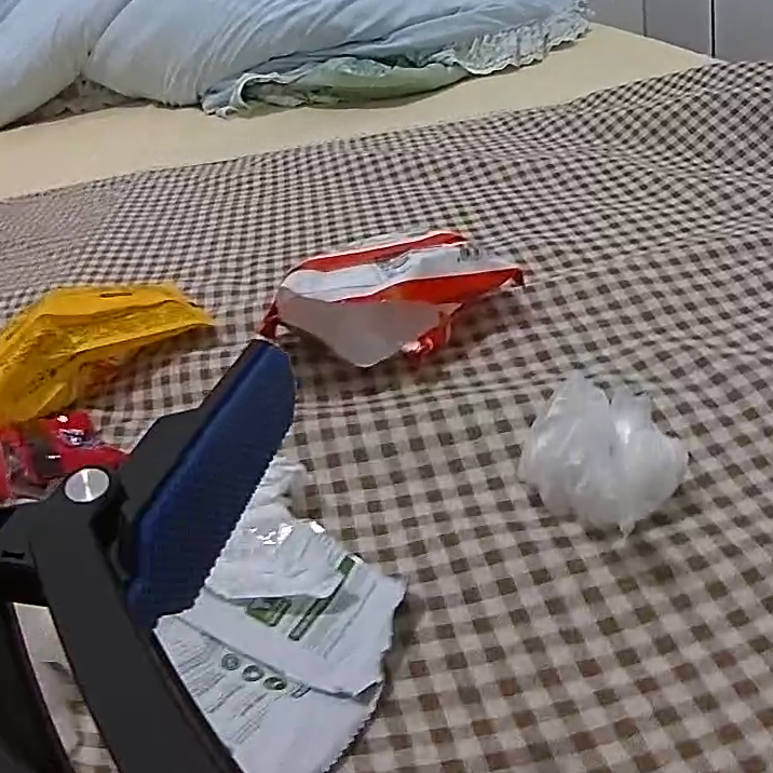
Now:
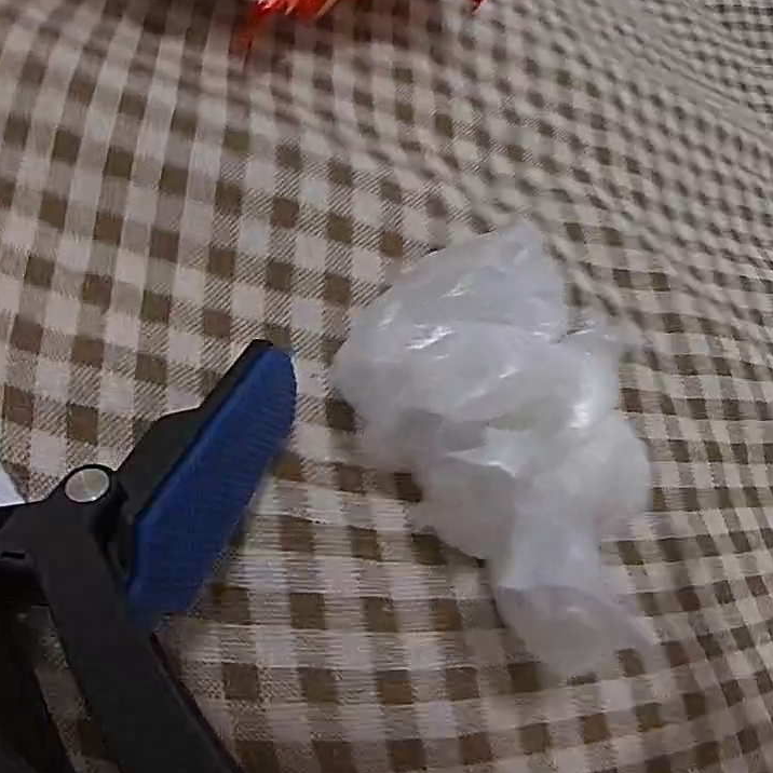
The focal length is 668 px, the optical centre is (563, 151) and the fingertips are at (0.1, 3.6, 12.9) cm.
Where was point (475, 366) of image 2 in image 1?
[573, 439]
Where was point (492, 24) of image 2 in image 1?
[548, 285]
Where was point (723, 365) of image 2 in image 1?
[762, 383]
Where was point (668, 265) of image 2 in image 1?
[708, 350]
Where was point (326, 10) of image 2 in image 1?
[449, 336]
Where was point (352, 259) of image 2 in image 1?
[515, 435]
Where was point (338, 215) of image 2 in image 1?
[499, 421]
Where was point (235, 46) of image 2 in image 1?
[416, 379]
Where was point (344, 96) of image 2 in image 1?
[483, 371]
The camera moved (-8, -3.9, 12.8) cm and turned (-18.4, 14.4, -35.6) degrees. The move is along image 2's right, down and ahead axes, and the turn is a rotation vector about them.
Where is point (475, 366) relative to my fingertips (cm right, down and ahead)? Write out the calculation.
In image 1: (573, 439)
Lens distortion: too large to triangulate
Depth by eye: about 11.0 cm
Right of the camera: about -1.5 cm
Down from the camera: about 3.7 cm
From the fingertips = (right, down, depth) - fingertips = (-1.5, 3.7, 11.0) - (0.1, 3.6, 12.9) = (-1.6, 0.1, -1.9) cm
If I closed now, would that point be between the fingertips? yes
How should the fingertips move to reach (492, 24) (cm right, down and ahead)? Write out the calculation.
In image 1: (548, 285)
Lens distortion: small
Without the rotation = (548, 285) rotated by (18.4, -14.4, 35.6) degrees = (373, -6)
Parallax in x = 373 - 492 = -119 px
Pixels from centre = 373 - 563 = -190 px
Depth = (focal length * move right - pixels from centre * move ahead) / parallax = (668 * (-8) - (-190) * 12.8) / (-119) = (-5344 - (-2432)) / (-119) = -2912 / (-119) = 24.5 cm
Right of the camera = (x - centre x) * depth / focal length = (492 - 563) * 24.5 / 668 = -2.6 cm
Down from the camera = (y - centre y) * depth / focal length = (24 - 151) * 24.5 / 668 = -4.7 cm
From the fingertips = (right, down, depth) - fingertips = (-2.6, -4.7, 24.5) - (0.1, 3.6, 12.9) = (-2.7, -8.3, 11.6) cm
If I closed now, would that point be between the fingertips? no
